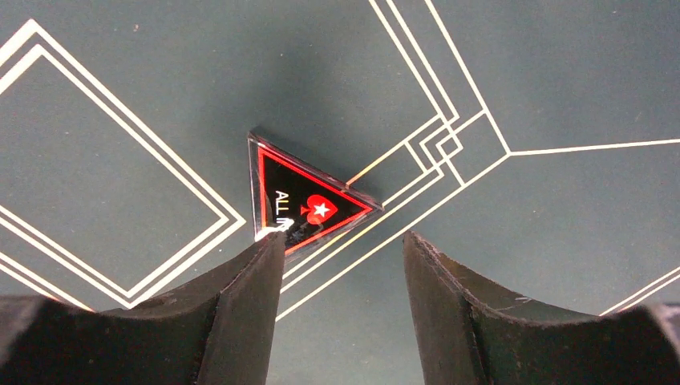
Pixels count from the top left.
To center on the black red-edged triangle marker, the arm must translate left.
